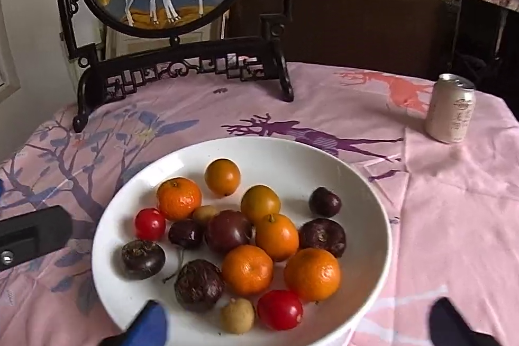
Would the orange fruit located at (311, 272) make it through a 0.09 metres-wide passage? Return a boolean.
True

How far is the dark fruit located at (200, 284) to the orange fruit located at (311, 272), in m? Reply in plain English.
0.080 metres or so.

Tell me which of the white plate and the dark fruit located at (200, 284) is more distant from the lens. Reply in plain English.
The white plate, it's more distant.

Depth to the orange fruit located at (311, 272), please. Give it in m. Reply in plain English.
The orange fruit located at (311, 272) sits about 0.223 metres away.

